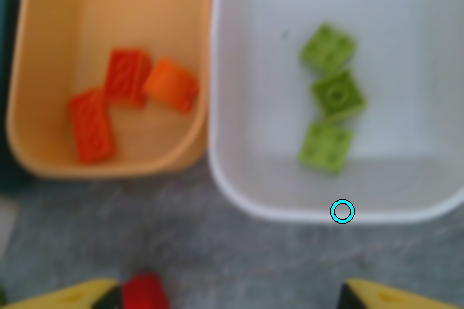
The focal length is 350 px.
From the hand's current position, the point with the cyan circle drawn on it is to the right.
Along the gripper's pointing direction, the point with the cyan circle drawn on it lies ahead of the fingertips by 0.101 m.
